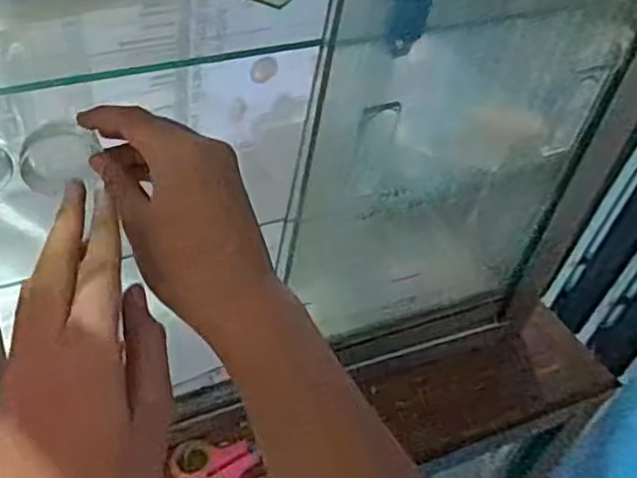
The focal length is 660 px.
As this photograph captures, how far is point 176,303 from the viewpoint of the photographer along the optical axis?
368 millimetres

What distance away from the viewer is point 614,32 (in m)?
0.450

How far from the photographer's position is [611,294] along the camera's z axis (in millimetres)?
1142

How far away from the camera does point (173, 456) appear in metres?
0.536

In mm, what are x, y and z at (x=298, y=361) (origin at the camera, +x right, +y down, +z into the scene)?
(-14, 61, 368)

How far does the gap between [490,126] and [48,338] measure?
42.3cm

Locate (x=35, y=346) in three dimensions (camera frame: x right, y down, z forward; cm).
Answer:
(-13.0, 4.9, 29.6)

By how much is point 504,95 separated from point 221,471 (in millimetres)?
374

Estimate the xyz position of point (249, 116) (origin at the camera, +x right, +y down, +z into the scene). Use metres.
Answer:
(-0.078, -0.136, 0.721)

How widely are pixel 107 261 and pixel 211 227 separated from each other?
0.065 metres

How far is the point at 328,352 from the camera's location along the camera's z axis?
1.239 feet

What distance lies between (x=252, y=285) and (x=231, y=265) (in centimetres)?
1.5

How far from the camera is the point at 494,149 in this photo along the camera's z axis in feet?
1.951

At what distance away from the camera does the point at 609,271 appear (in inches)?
44.53

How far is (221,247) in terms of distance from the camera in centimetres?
36.6

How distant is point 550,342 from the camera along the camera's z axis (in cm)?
67.8
